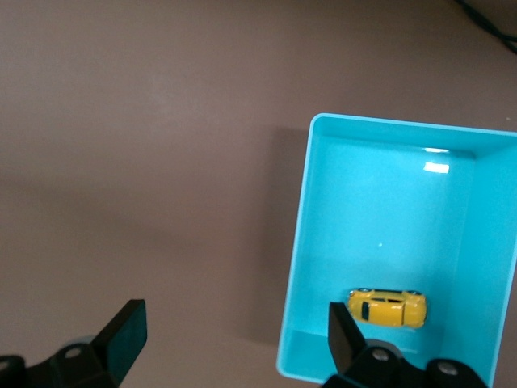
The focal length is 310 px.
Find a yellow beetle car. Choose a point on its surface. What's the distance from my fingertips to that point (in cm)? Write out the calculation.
Where the fingertips would meet: pixel (239, 309), depth: about 16.4 cm
Yellow beetle car: pixel (384, 307), depth: about 42.8 cm
Ahead = object depth - fingertip depth = 42.8 - 16.4 = 26.4 cm
Right of the fingertips: about 18.2 cm
Down from the fingertips: about 9.5 cm
Total distance = sqrt(ahead^2 + right^2 + down^2) = sqrt(26.4^2 + 18.2^2 + 9.5^2) = 33.4 cm
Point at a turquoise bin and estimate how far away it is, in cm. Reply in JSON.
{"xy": [408, 204], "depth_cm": 44.3}
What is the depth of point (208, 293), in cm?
49.6
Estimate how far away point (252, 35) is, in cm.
46.2
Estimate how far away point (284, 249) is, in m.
0.474
